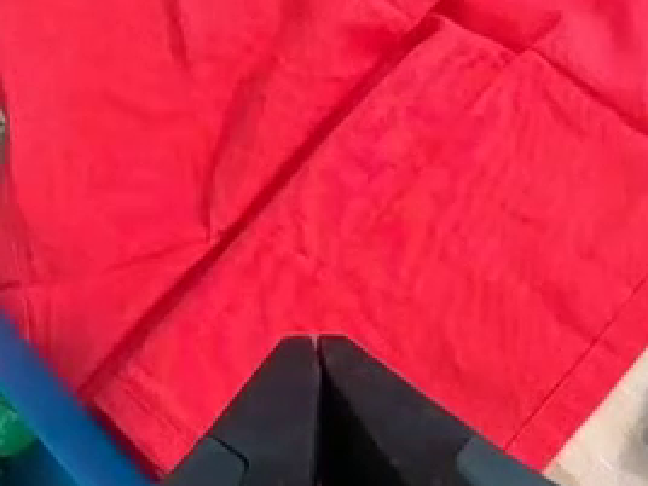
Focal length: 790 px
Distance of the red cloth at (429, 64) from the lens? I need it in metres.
Roughly 0.325 m.

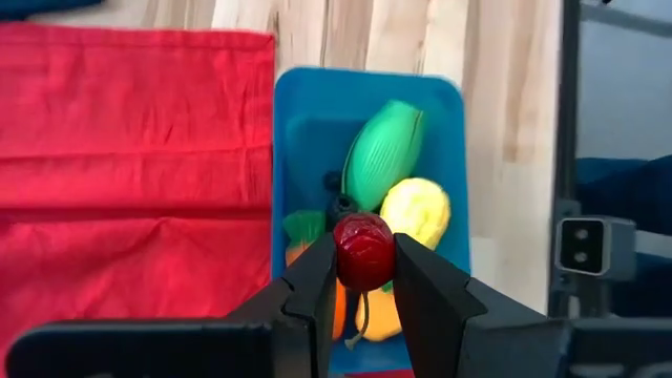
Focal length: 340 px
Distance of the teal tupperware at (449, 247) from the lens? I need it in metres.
Roughly 0.234 m.

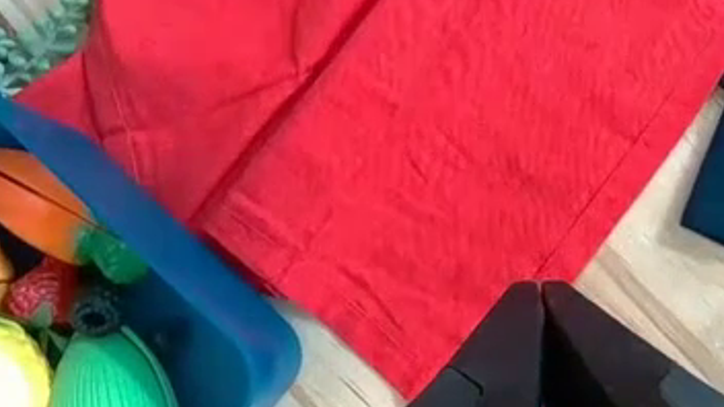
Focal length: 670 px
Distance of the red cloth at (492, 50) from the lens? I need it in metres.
Roughly 0.292 m.

